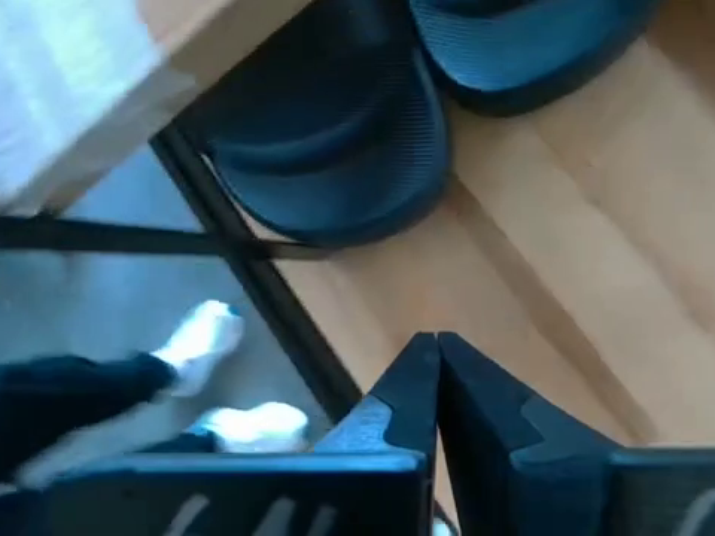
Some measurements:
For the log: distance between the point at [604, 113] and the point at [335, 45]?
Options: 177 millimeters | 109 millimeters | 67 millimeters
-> 109 millimeters
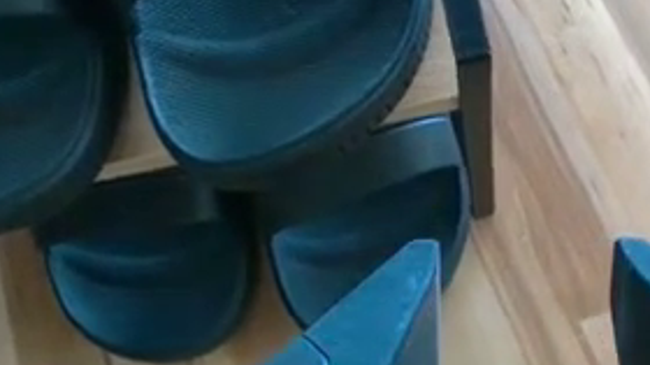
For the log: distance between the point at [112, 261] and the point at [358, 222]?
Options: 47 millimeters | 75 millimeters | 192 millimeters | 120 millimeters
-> 120 millimeters
